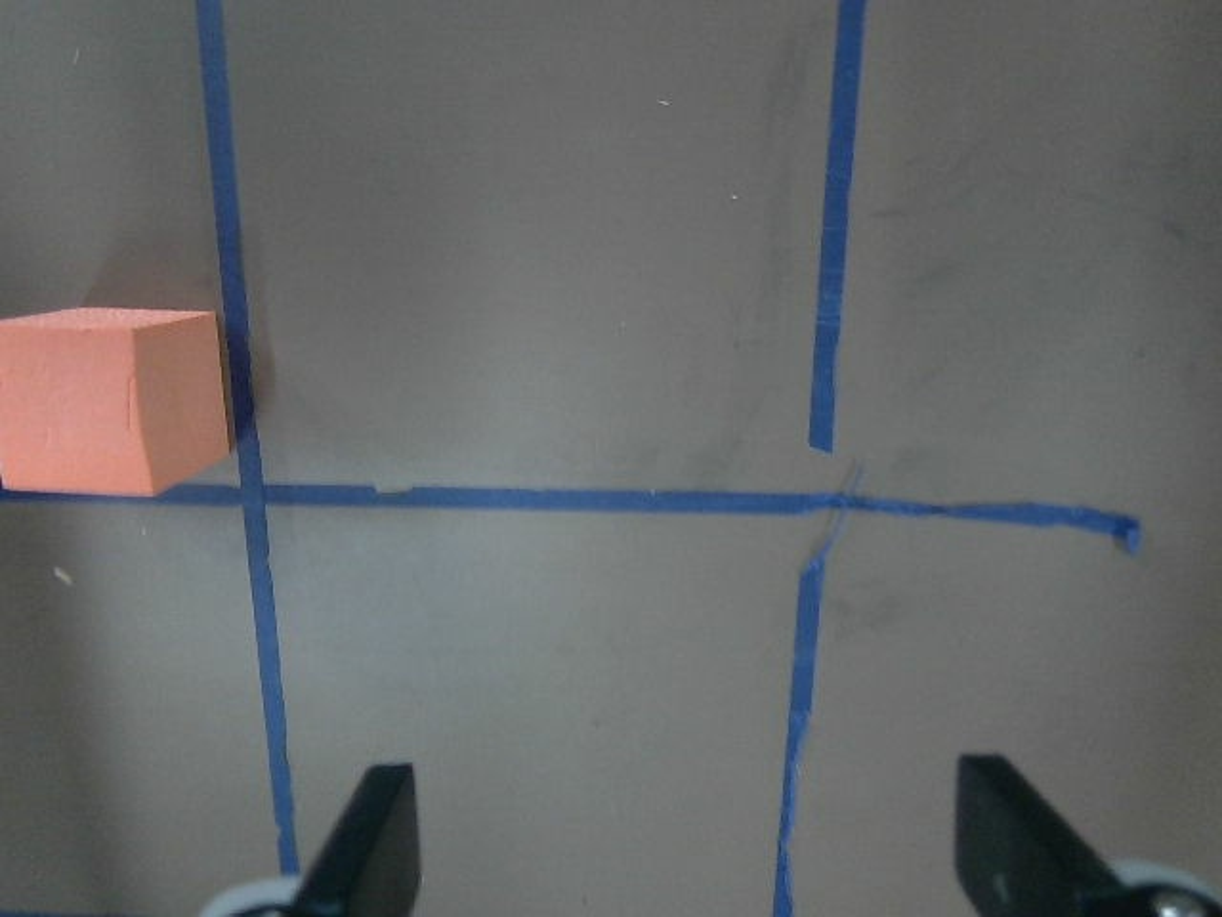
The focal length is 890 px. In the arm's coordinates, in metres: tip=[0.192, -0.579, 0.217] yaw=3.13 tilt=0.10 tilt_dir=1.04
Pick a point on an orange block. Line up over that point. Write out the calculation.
Orange block: at (111, 392)
Going straight down, the gripper lands at: (672, 500)
Gap right in the picture ~ -0.200 m
Gap up in the picture ~ 0.056 m
Picture right, in the arm's axes = (cos(yaw), sin(yaw)) = (cos(3.13), sin(3.13)) = (-1.000, 0.012)
Picture up, in the arm's axes = (-sin(yaw), cos(yaw)) = (-0.012, -1.000)
Move = gap right * picture right + gap up * picture up = -0.200 * (-1.000, 0.012) + 0.056 * (-0.012, -1.000) = (0.199, -0.058) m
Goal = tip + move = (0.192, -0.579) + (0.199, -0.058) = (0.391, -0.637) m
Distance to move = sqrt(0.199**2 + (-0.058)**2) = 0.207 m
Lined up already (within 0.02 m)? 0.207 >= 0.02, so no
